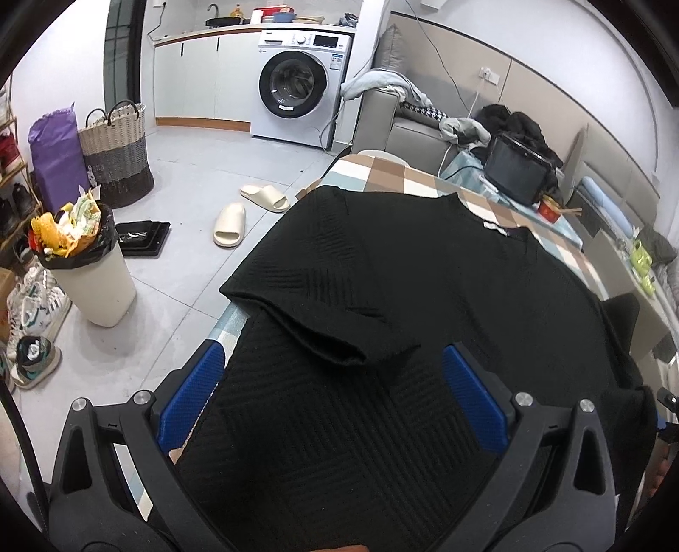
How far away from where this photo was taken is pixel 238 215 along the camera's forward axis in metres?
1.123

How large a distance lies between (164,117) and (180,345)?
9.180ft

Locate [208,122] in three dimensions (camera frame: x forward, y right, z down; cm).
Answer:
(209.6, -121.3, -144.3)

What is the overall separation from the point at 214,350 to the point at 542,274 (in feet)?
1.689

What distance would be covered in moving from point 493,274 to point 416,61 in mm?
2507

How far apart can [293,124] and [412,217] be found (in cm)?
184.8

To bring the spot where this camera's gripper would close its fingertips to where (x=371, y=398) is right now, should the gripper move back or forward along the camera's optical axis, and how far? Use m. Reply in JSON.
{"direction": "forward", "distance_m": 0.040}

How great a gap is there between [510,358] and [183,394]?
1.010 ft

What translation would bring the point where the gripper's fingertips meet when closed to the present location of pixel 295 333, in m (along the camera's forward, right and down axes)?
(0.052, -0.025, 0.011)

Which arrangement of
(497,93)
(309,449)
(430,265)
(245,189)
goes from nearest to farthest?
(309,449)
(430,265)
(245,189)
(497,93)

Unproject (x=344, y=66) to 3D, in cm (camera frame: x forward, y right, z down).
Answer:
(146.7, 9.2, -144.9)

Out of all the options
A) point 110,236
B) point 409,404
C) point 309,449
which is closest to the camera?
point 309,449

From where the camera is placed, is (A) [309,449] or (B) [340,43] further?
(B) [340,43]

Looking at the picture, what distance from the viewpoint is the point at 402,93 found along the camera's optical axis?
1.336 meters

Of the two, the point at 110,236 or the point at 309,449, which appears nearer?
the point at 309,449

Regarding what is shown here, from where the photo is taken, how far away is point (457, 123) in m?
1.353

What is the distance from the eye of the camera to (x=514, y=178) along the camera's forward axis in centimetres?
87.6

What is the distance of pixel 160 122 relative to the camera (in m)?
2.174

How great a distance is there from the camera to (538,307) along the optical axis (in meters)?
0.305

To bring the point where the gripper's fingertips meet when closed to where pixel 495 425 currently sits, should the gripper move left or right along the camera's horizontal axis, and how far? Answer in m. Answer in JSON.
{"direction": "right", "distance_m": 0.052}

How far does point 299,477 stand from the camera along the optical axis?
12.6 centimetres

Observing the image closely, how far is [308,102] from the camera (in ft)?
5.322

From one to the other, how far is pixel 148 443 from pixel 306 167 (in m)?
1.812

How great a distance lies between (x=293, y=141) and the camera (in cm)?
193.9

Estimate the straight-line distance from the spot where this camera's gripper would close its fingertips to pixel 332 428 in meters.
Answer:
0.076

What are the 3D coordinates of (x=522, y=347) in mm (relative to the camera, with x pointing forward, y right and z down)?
(250, 236, 96)

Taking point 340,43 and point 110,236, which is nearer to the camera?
point 110,236
